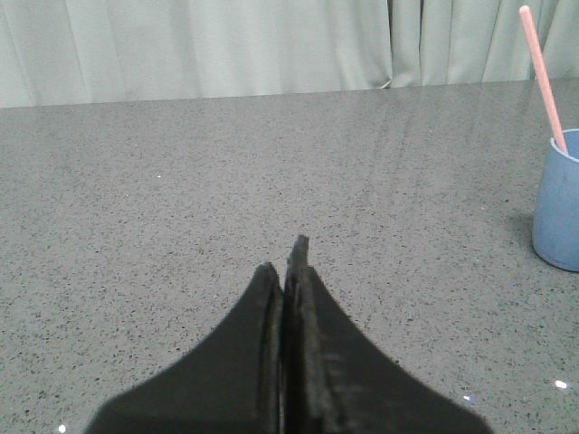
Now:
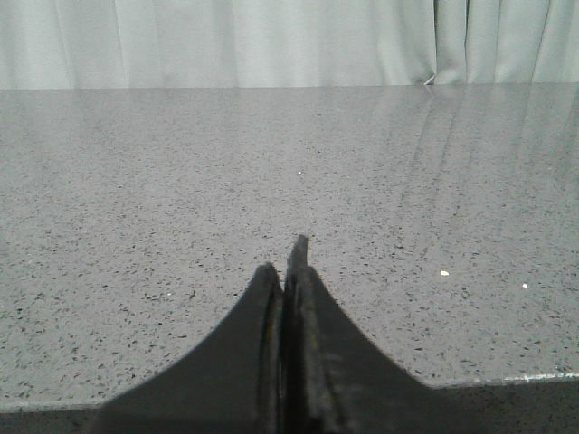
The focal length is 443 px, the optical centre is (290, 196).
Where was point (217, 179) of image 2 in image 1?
[188, 234]
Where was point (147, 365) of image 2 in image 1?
out of view
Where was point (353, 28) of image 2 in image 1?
[311, 37]
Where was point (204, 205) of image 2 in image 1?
[179, 270]
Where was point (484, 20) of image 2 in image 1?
[437, 26]
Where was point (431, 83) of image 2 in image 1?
[388, 87]
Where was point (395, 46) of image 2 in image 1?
[353, 53]
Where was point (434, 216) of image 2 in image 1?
[381, 273]
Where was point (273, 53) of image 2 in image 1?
[234, 64]
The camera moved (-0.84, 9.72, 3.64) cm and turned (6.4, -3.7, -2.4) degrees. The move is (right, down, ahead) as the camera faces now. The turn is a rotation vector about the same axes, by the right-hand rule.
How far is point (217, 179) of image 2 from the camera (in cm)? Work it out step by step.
In image 1: (188, 234)
Lens distortion: small
Without the rotation = (188, 234) rotated by (-6.4, 3.7, 2.4) degrees = (214, 280)
Parallax in y = 280 - 179 = 101 px
Pixels from centre = 280 - 196 = 84 px
Depth = (focal length × move down - pixels from centre × move ahead) / parallax = (443 × 9.72 - 84 × 3.64) / 101 = (4305.96 - 305.76) / 101 = 4000.2 / 101 = 39.6 cm
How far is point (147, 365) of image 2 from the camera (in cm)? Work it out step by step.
In image 1: out of view, so can't triangulate
Depth ≈ 20.1 cm
